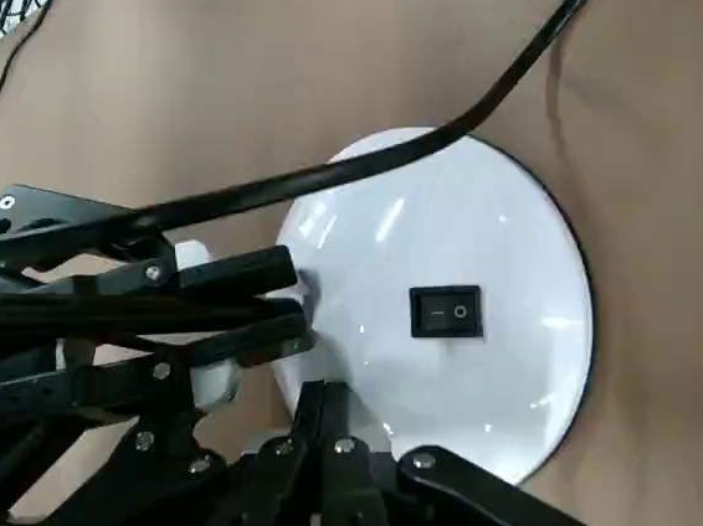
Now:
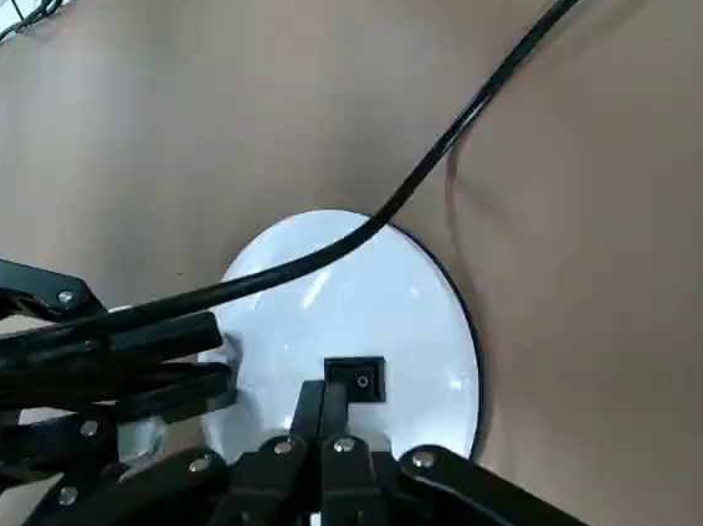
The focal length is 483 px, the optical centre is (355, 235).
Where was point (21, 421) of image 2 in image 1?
[96, 361]
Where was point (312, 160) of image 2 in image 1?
[383, 78]
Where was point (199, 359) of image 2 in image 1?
[273, 295]
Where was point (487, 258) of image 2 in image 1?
[603, 173]
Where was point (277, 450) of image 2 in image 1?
on the gripper
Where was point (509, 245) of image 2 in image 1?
[633, 155]
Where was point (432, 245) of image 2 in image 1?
[532, 162]
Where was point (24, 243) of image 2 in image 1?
[92, 193]
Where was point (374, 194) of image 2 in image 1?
[458, 109]
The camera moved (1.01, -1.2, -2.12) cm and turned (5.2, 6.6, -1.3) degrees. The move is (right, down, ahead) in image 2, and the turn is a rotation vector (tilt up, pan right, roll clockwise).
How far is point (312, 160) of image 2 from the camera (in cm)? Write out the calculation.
In image 1: (383, 78)
Lens distortion: small
With the camera's turn undone = (383, 78) rotated by (-5.2, -6.6, 1.3) degrees = (330, 125)
Disparity in y = 125 - 160 = -35 px
Pixels from centre = 125 - 235 = -110 px
Depth = (focal length × move down - pixels from centre × move ahead) / disparity = (483 × (-1.2) - (-110) × (-2.12)) / (-35) = (-579.6 - 233.2) / (-35) = -812.8 / (-35) = 23.2 cm
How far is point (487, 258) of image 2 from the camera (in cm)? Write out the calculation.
In image 1: (603, 173)
Lens distortion: small
With the camera's turn undone = (603, 173) rotated by (-5.2, -6.6, 1.3) degrees = (536, 224)
Disparity in x = 536 - 487 = 49 px
Pixels from centre = 536 - 355 = 181 px
Depth = (focal length × move right - pixels from centre × move ahead) / disparity = (483 × 1.01 - 181 × (-2.12)) / 49 = (487.83 - (-383.72)) / 49 = 871.55 / 49 = 17.8 cm
